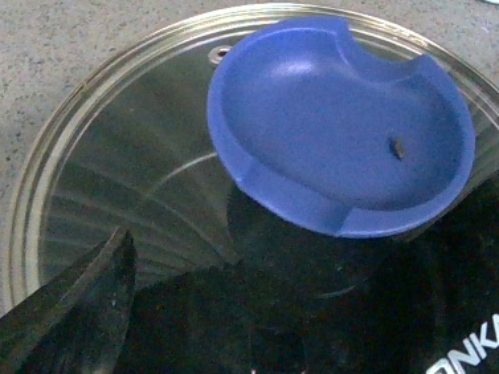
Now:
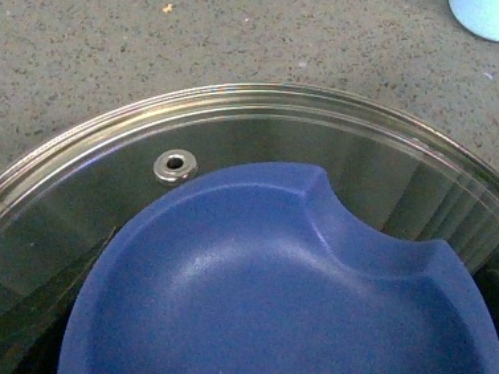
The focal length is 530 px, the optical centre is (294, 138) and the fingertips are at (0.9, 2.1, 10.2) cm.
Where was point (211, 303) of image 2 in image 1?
[286, 95]
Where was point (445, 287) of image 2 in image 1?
[431, 79]
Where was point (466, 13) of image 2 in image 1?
out of view
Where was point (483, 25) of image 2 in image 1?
out of view
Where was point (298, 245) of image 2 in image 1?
[335, 64]
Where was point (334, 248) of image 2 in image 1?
[358, 68]
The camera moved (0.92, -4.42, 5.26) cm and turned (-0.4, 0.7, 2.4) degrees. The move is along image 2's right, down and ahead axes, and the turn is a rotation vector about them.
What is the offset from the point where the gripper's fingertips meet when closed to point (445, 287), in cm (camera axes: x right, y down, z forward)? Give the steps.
Same point in image 1: (431, 79)
Lens distortion: small
With the camera's turn undone = (431, 79) rotated by (0.4, -0.7, -2.4) degrees = (422, 70)
Disparity in y = 70 - 287 = -217 px
Pixels from centre = 70 - 138 = -68 px
Depth = (focal length * move down - pixels from centre * move ahead) / disparity = (530 * (-4.42) - (-68) * 5.26) / (-217) = (-2342.6 - (-357.68)) / (-217) = -1984.92 / (-217) = 9.1 cm
Right of the camera = (x - centre x) * depth / focal length = (445 - 294) * 9.1 / 530 = 2.6 cm
Down from the camera = (y - centre y) * depth / focal length = (287 - 138) * 9.1 / 530 = 2.6 cm
Offset = (right, down, depth) - fingertips = (2.6, 2.6, 9.1) - (0.9, 2.1, 10.2) = (1.7, 0.5, -1.1) cm
Would closing now pinch that exact spot? yes
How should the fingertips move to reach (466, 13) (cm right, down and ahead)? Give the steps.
Same point in image 1: out of view, so can't triangulate
Depth ≈ 31.1 cm
Right of the camera = (x - centre x) * depth / focal length = (466 - 294) * 31.1 / 530 = 10.1 cm
Down from the camera = (y - centre y) * depth / focal length = (13 - 138) * 31.1 / 530 = -7.3 cm
Offset = (right, down, depth) - fingertips = (10.1, -7.3, 31.1) - (0.9, 2.1, 10.2) = (9.2, -9.4, 20.9) cm
Would closing now pinch that exact spot? no
